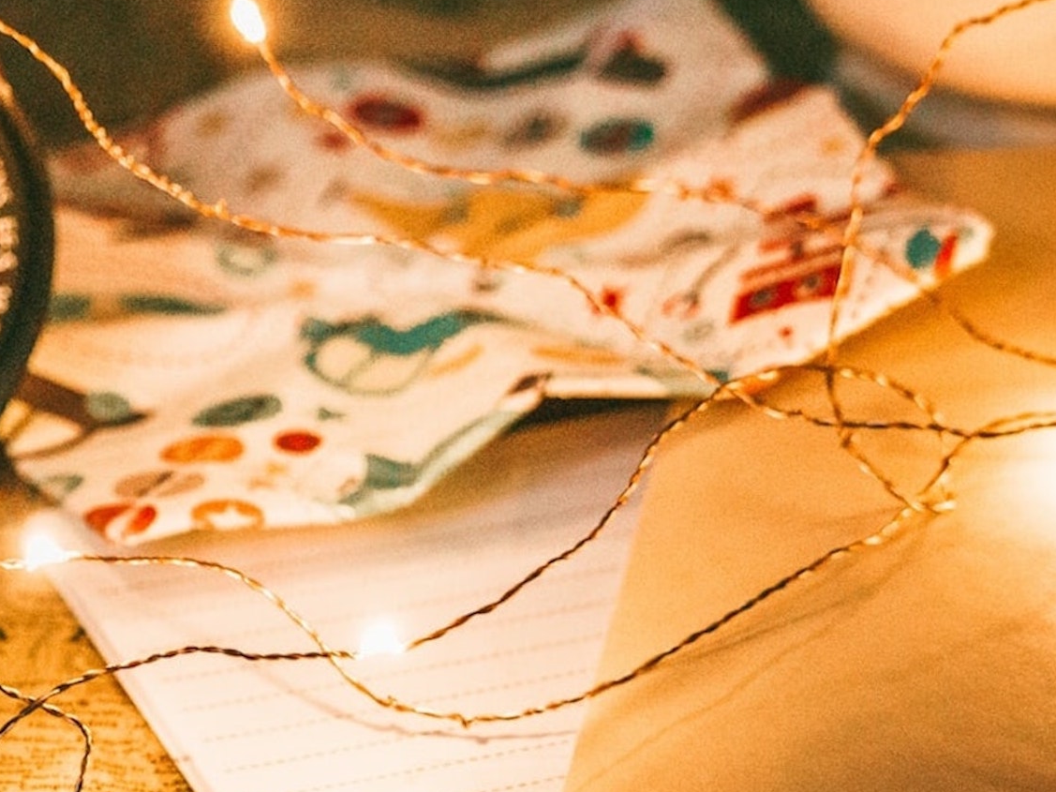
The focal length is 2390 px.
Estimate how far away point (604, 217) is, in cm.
31.7
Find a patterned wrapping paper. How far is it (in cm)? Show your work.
Pixel: (426, 332)
Edges: (11, 405), (988, 226)
Span in the image = √((988 − 11)² + (405 − 226)²) = 993 px
Actual span ≈ 12.8 cm
Depth = focal length × actual span / span in the image = 2390 × 12.8 / 993 = 30.8 cm
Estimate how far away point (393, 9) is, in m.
0.420
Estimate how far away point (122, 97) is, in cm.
38.5
